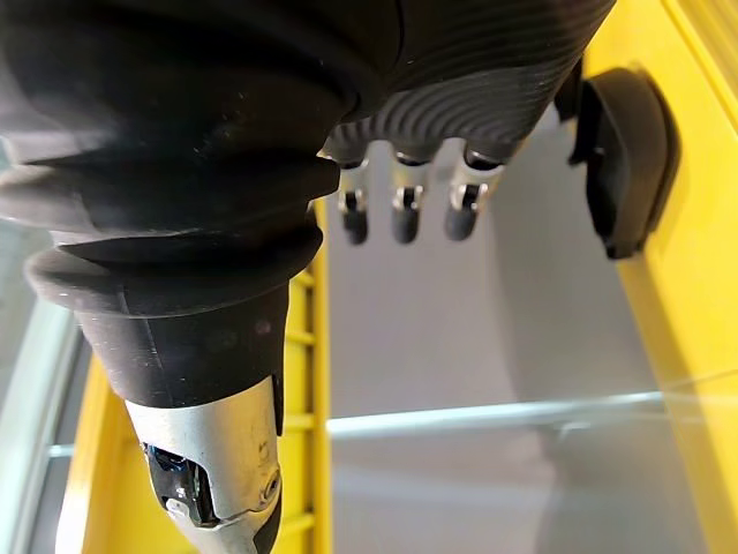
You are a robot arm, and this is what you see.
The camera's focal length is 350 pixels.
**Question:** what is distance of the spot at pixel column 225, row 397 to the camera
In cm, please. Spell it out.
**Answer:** Seven centimetres

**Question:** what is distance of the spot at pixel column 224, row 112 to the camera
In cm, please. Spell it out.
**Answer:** Four centimetres

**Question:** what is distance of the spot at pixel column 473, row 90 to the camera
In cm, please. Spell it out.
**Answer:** Eight centimetres

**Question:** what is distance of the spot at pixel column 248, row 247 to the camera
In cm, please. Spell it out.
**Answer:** Five centimetres

